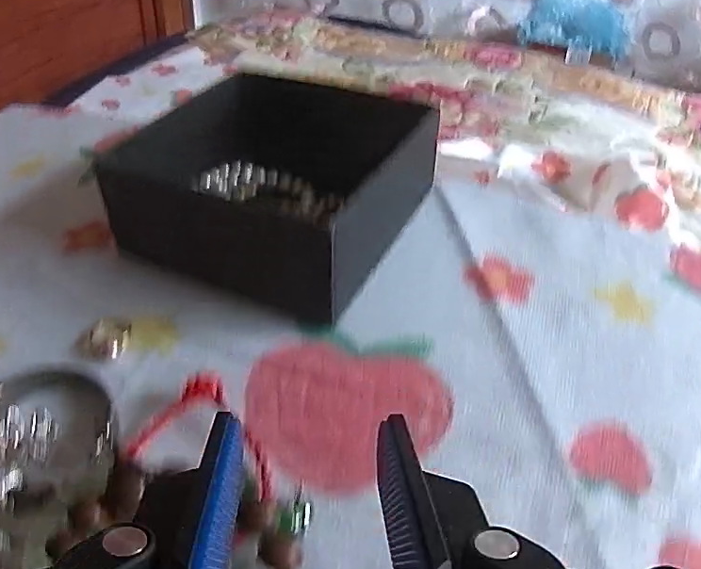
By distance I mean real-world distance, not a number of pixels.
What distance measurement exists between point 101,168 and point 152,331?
0.078m

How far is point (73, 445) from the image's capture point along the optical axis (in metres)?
0.190

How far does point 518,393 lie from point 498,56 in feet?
3.956

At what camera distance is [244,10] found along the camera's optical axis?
83.31 inches

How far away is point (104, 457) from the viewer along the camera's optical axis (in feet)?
0.606

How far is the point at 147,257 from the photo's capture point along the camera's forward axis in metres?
0.267

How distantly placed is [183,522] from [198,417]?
12.9 cm

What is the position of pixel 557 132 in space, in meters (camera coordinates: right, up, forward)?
(0.384, 0.279, 0.999)

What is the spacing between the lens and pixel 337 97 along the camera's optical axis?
1.003 ft

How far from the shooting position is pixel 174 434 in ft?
0.652

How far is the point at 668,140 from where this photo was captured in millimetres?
1017

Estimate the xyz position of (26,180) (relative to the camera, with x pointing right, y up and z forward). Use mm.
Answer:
(-213, 70, 337)

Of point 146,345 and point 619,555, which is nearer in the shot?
point 619,555

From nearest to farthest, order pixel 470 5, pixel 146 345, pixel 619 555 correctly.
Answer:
pixel 619 555 → pixel 146 345 → pixel 470 5

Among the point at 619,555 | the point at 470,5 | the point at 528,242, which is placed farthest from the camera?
the point at 470,5

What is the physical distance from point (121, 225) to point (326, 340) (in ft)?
0.376

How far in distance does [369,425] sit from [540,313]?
0.323 ft

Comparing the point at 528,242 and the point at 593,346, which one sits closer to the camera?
the point at 593,346

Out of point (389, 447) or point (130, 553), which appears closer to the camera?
point (130, 553)

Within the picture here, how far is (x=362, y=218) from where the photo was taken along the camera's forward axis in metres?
0.230

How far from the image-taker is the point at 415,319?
0.248 metres

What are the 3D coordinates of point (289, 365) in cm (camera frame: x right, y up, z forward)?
(-2.4, -3.2, 22.6)

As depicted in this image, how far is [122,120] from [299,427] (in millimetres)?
308
